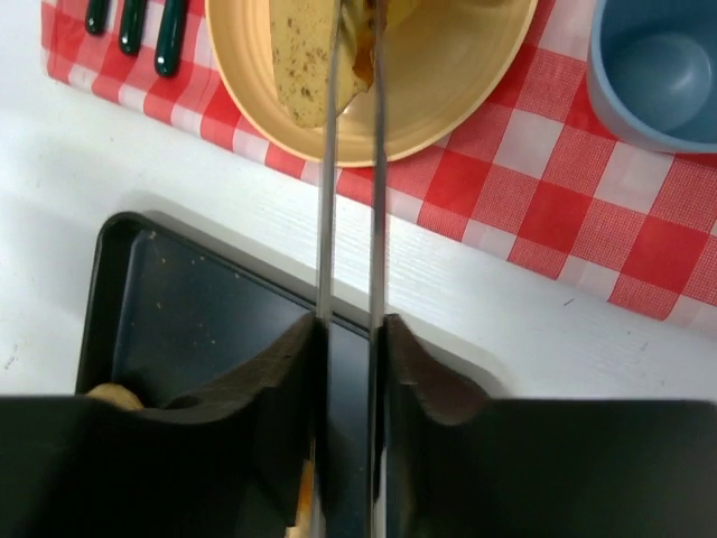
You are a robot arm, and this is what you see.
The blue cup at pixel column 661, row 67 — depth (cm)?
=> About 21.8 centimeters
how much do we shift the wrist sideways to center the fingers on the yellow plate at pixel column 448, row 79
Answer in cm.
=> 5.0 centimeters right
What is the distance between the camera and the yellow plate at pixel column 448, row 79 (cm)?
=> About 24.6 centimeters
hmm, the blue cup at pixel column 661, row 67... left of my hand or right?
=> Right
